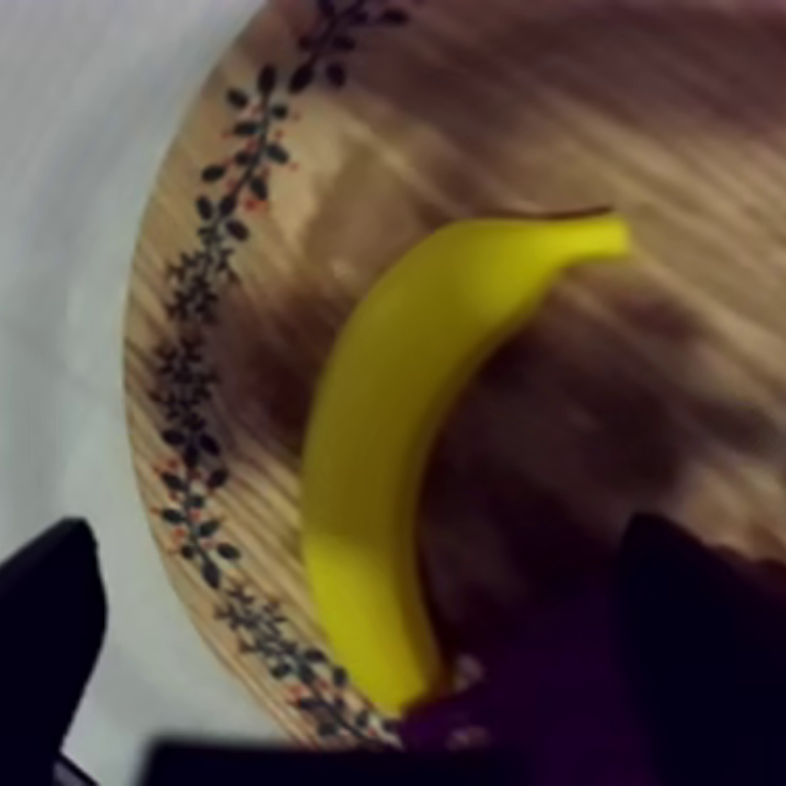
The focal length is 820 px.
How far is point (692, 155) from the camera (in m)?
0.197
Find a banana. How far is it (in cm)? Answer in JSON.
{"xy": [458, 295], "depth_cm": 19.2}
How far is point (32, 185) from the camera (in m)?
0.243
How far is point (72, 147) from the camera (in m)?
0.238
